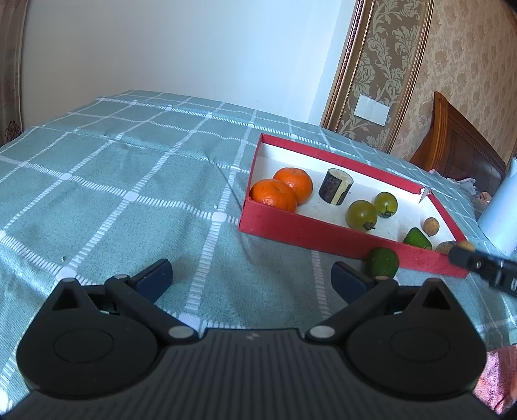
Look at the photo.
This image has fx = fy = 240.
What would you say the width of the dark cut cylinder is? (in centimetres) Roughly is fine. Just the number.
3
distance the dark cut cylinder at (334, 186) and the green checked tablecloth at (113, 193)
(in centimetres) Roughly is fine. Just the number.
24
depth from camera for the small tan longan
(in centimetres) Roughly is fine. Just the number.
27
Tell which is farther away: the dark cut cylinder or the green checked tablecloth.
dark cut cylinder
